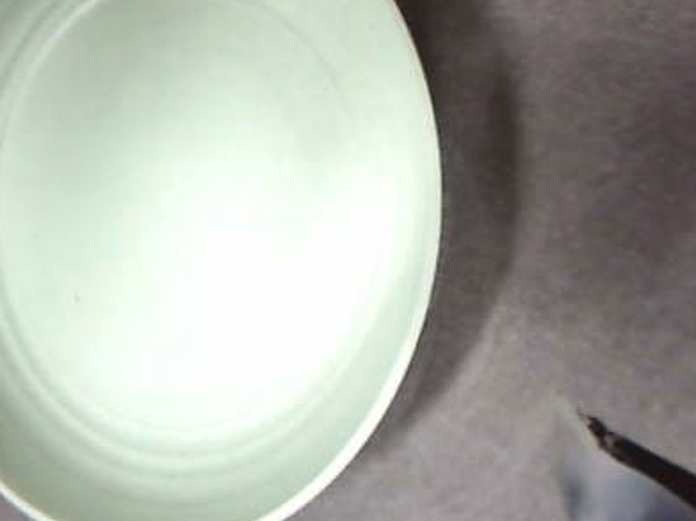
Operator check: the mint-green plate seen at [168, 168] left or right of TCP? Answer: Pretty sure it's left.
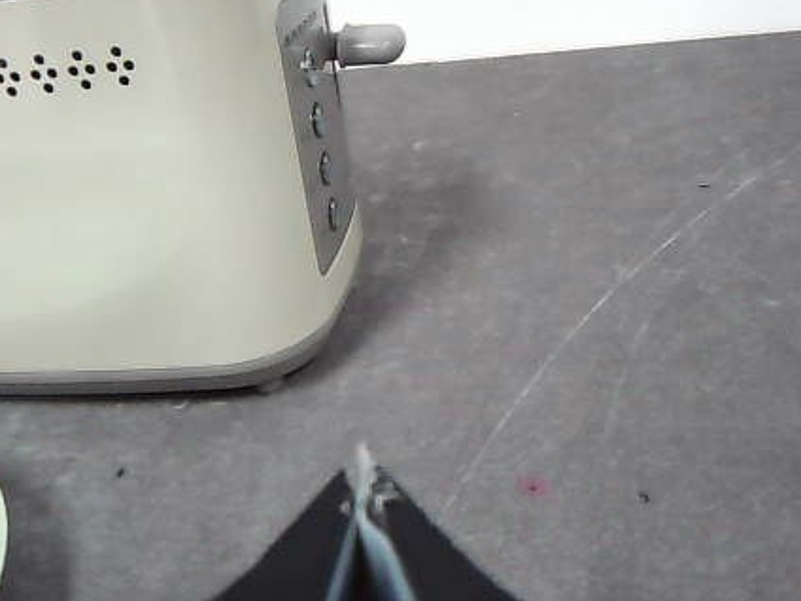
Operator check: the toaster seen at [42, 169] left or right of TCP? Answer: Pretty sure it's left.
